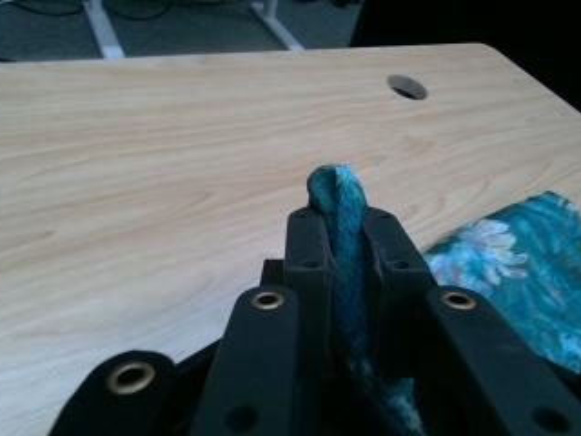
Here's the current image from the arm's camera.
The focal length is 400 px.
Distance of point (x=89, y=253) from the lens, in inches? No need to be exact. approximately 9 inches
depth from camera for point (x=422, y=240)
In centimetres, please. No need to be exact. approximately 30 centimetres
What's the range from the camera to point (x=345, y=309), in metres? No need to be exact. approximately 0.09 metres
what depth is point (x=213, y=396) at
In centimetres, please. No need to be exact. approximately 5 centimetres
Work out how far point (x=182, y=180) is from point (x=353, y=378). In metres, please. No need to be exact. approximately 0.22 metres
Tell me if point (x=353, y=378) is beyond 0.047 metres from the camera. yes
